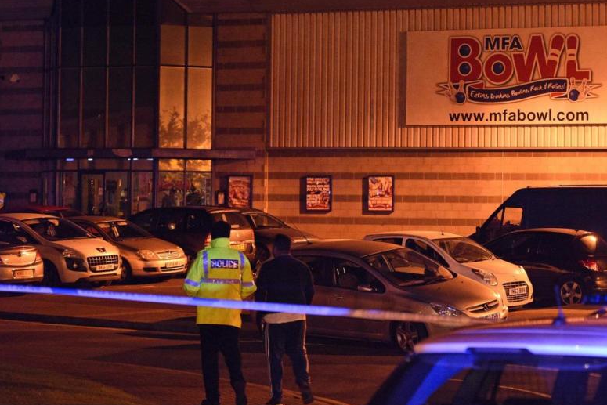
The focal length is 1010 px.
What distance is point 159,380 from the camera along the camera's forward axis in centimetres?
1092

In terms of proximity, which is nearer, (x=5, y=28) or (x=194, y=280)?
(x=194, y=280)

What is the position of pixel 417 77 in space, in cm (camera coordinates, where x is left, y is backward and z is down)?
(-371, -3285, -407)

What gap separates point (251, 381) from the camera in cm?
1163

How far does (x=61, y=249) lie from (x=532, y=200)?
10007 millimetres

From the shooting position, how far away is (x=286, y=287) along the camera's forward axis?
379 inches

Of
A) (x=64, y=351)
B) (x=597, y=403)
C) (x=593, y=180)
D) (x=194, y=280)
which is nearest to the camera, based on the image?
(x=597, y=403)

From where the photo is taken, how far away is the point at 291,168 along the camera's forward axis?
34255 mm

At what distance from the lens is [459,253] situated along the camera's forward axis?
1736cm

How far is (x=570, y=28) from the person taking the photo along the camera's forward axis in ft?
104

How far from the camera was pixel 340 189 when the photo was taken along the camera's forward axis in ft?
111

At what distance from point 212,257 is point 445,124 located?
2396 centimetres

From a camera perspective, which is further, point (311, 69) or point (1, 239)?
point (311, 69)

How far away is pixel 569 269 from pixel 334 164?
15.9 metres

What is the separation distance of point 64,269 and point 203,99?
14788 millimetres

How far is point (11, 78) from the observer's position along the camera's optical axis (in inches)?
1397

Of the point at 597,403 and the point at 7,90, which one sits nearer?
the point at 597,403

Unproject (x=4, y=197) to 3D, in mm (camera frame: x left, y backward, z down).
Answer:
(10313, -35041, -191)

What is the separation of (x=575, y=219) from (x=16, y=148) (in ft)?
73.9

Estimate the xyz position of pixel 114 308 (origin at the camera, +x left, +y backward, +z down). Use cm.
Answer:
(341, -1837, 191)

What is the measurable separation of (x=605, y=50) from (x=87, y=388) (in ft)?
82.4

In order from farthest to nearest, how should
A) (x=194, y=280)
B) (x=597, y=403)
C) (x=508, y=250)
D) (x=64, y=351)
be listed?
(x=508, y=250), (x=64, y=351), (x=194, y=280), (x=597, y=403)

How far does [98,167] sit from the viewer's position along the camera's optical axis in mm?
35085
